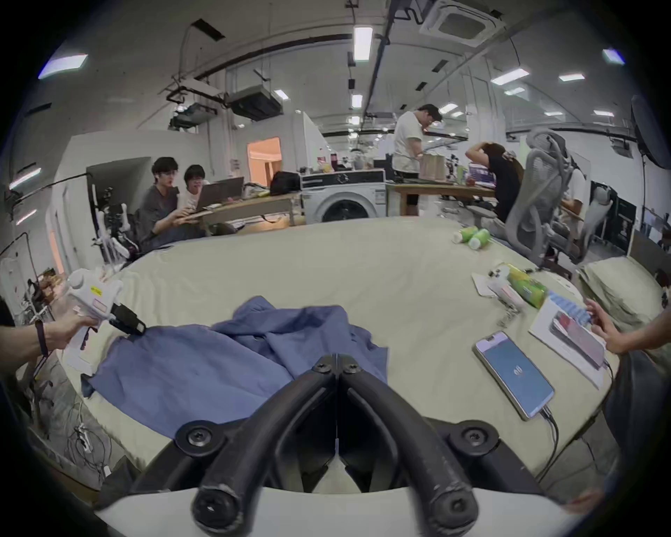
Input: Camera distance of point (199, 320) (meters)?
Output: 0.361 m.
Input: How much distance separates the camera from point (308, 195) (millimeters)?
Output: 1337 mm.
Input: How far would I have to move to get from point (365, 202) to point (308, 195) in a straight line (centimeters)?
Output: 40.5 cm.
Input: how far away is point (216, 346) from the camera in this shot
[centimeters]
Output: 27.2 cm.
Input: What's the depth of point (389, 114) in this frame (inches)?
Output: 251.5 in.
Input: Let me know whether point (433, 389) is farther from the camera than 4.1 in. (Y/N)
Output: Y.
